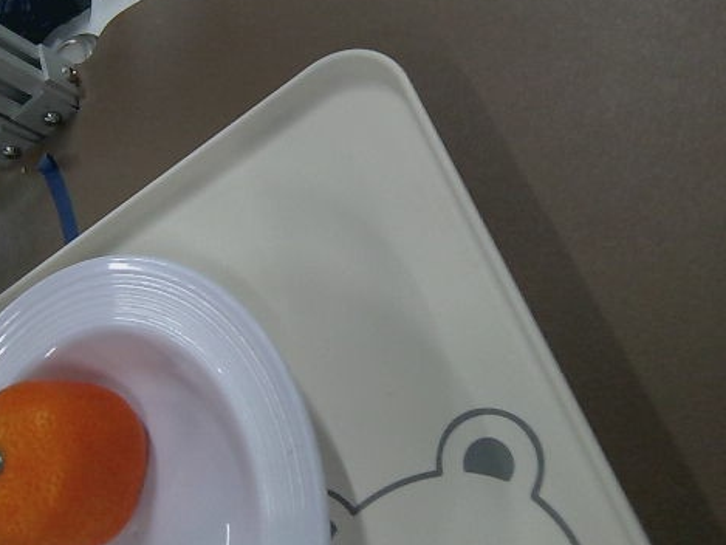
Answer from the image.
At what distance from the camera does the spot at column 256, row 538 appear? Approximately 27.7cm.
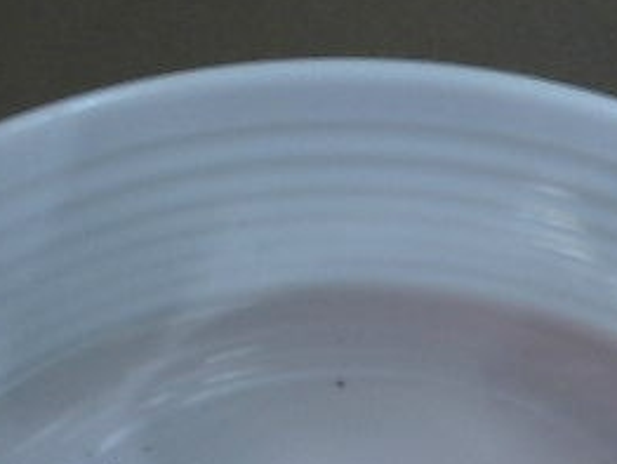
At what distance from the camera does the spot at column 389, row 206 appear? Approximately 13.4cm.
